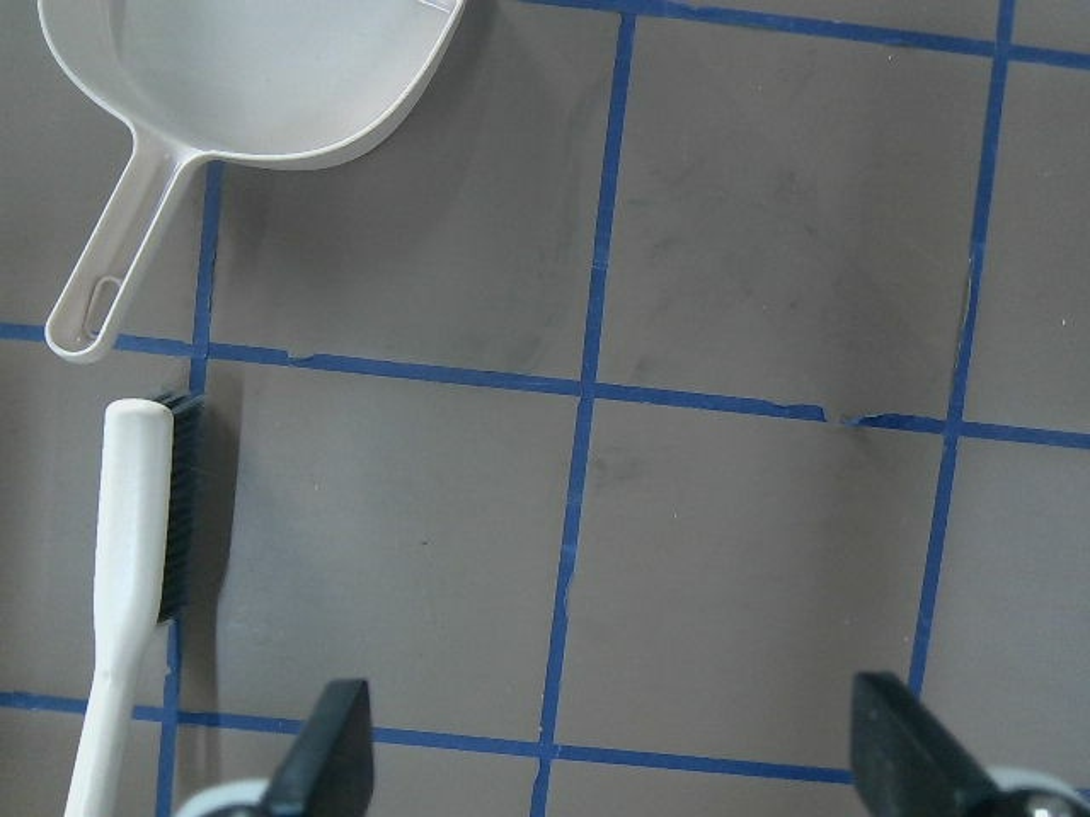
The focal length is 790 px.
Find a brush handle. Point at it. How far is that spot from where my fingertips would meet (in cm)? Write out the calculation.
Where the fingertips would meet: at (608, 698), depth ≈ 16.0 cm
Brush handle: at (138, 434), depth ≈ 44.0 cm
Ahead = object depth − fingertip depth = 44.0 − 16.0 = 28.0 cm
Right of the fingertips ≈ -24.4 cm
Down from the fingertips ≈ -4.2 cm
Total distance = √(ahead² + right² + down²) = √(28.0² + (-24.4)² + (-4.2)²) = 37.4 cm
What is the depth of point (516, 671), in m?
0.51
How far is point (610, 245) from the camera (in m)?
0.49
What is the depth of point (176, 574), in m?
0.49
